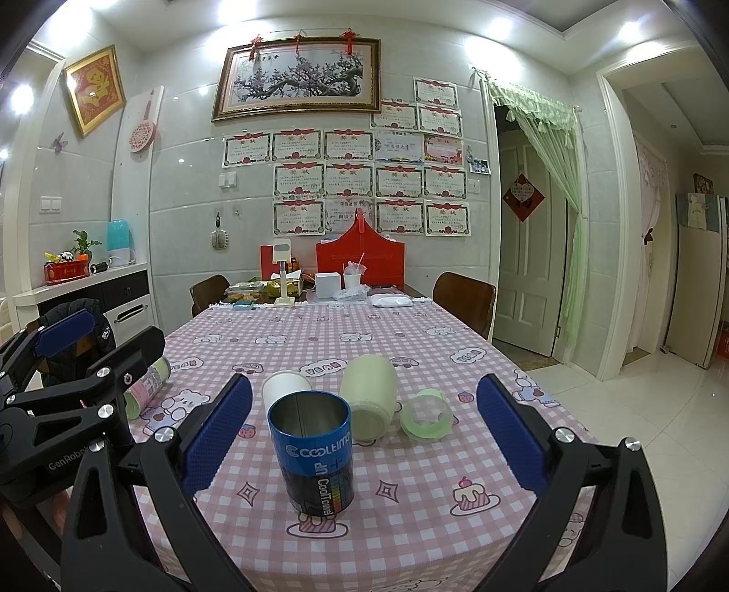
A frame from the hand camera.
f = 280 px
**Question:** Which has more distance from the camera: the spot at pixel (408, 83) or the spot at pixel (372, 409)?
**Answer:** The spot at pixel (408, 83).

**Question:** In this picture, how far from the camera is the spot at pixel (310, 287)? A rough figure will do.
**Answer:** 1270 mm.

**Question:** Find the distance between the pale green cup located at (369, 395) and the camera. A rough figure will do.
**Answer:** 312 mm.

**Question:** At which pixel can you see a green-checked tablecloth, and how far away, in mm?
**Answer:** I don't see a green-checked tablecloth.

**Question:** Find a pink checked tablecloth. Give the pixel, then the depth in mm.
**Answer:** (410, 524), 193 mm

